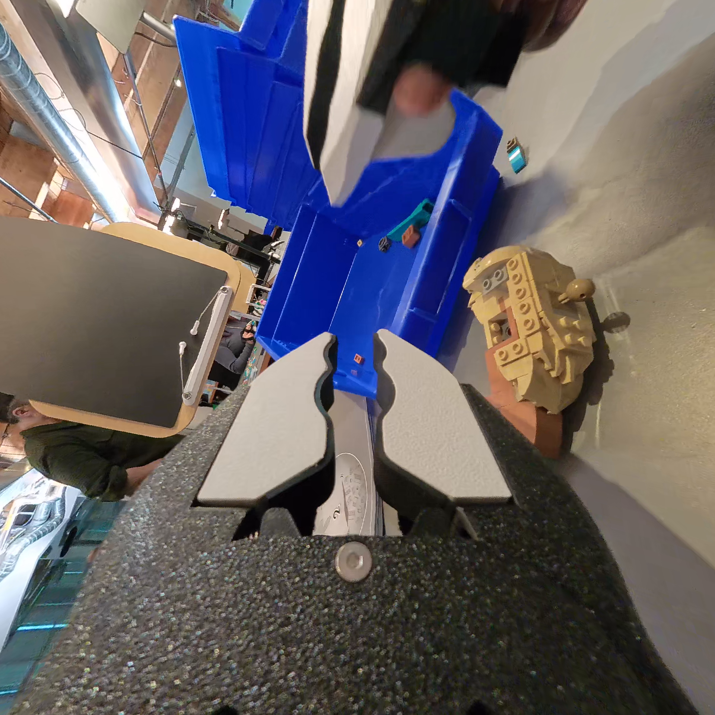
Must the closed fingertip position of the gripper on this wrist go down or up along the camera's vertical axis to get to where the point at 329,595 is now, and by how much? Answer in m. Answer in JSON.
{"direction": "down", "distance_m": 0.046}

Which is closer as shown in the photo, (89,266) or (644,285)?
(644,285)

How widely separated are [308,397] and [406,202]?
11.86 inches

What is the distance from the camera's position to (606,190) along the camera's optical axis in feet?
0.53

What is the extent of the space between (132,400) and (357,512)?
1.418 ft

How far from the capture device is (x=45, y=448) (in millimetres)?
1309

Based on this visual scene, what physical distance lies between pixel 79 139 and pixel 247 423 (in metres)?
4.82

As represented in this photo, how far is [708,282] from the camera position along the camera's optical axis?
0.379ft

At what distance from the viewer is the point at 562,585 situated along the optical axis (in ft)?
0.16

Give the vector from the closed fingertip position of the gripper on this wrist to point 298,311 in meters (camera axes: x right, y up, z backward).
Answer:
(-0.087, 0.060, -0.305)

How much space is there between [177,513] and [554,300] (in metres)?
0.16

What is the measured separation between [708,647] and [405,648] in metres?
0.12

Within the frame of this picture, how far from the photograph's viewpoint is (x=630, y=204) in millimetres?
148

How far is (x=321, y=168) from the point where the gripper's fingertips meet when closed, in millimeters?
91

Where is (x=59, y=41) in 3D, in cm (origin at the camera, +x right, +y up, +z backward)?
(-245.9, 260.7, -247.8)

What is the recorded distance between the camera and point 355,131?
12.9 cm

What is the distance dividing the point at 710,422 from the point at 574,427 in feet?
0.14

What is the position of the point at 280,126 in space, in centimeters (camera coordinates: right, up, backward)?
(-8.6, 25.7, -33.4)

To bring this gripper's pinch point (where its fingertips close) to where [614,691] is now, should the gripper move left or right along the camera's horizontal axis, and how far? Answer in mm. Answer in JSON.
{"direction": "right", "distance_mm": 33}

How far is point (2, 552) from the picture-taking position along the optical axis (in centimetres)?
424.4

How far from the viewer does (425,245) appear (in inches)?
8.00

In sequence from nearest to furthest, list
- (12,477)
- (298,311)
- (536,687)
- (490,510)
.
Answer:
(536,687) < (490,510) < (298,311) < (12,477)

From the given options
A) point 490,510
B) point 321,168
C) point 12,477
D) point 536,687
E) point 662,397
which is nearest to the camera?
point 536,687

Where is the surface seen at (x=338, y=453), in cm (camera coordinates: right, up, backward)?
(-2.0, -10.2, -32.1)

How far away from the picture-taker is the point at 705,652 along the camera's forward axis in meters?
0.09

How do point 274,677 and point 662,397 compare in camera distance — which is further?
point 662,397

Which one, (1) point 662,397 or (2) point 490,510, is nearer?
(2) point 490,510
